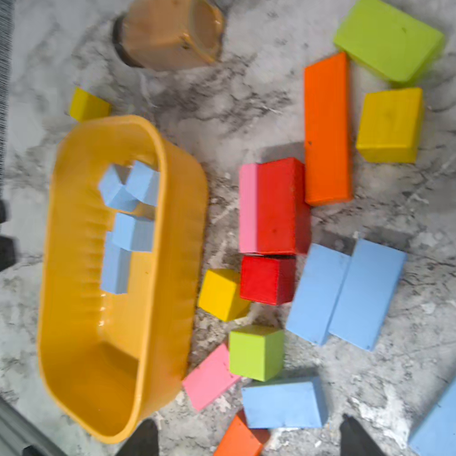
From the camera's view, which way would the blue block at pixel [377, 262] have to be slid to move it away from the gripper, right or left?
right
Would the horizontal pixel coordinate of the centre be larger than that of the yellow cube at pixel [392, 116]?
no
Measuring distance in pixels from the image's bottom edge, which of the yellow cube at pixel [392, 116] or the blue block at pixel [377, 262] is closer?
the blue block
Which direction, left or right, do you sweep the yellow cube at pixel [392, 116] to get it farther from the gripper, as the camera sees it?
right
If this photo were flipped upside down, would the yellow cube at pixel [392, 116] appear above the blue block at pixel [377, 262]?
no
